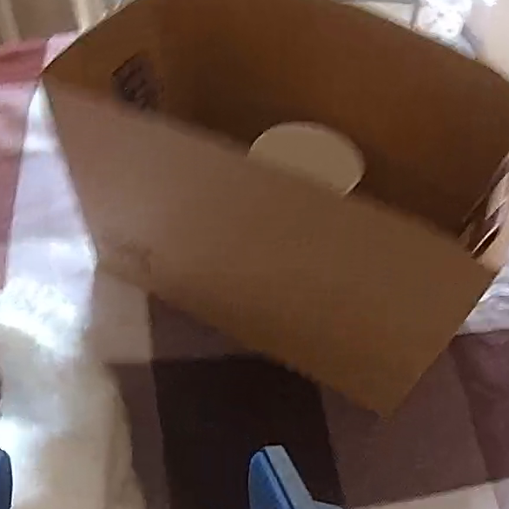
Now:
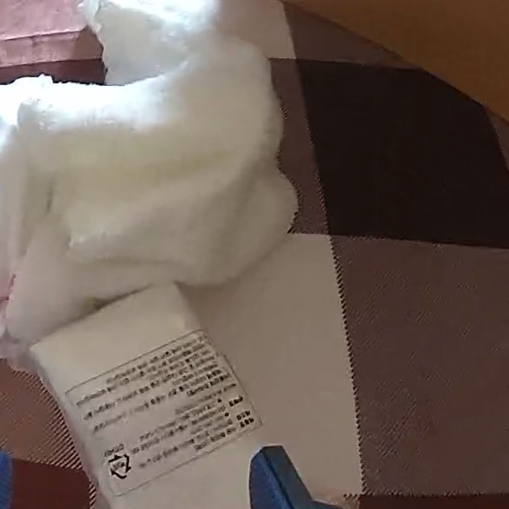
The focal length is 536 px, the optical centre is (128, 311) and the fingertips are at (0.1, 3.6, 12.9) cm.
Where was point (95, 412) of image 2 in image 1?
out of view
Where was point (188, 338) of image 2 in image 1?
out of view
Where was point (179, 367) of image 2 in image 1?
out of view
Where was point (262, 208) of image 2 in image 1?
out of view
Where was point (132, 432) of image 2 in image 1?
out of view
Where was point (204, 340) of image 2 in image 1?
out of view
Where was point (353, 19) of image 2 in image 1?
[203, 311]
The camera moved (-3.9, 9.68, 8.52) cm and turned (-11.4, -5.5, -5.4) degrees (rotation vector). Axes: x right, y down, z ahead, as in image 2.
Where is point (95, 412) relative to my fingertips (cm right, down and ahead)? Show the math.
Match in image 1: out of view, so can't triangulate
Estimated depth ≈ 17.6 cm
Right of the camera = (x - centre x) · depth / focal length = (95 - 128) · 17.6 / 536 = -1.1 cm
Down from the camera = (y - centre y) · depth / focal length = (412 - 311) · 17.6 / 536 = 3.3 cm
From the fingertips = (right, down, depth) - fingertips = (-1.1, 3.3, 17.6) - (0.1, 3.6, 12.9) = (-1.2, -0.3, 4.7) cm
Would the fingertips close on that exact spot? no
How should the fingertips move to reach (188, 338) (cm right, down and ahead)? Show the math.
Match in image 1: out of view, so can't triangulate
Estimated depth ≈ 18.4 cm
Right of the camera = (x - centre x) · depth / focal length = (188 - 128) · 18.4 / 536 = 2.1 cm
Down from the camera = (y - centre y) · depth / focal length = (338 - 311) · 18.4 / 536 = 0.9 cm
From the fingertips = (right, down, depth) - fingertips = (2.1, 0.9, 18.4) - (0.1, 3.6, 12.9) = (2.0, -2.7, 5.5) cm
Would the fingertips close on that exact spot? no
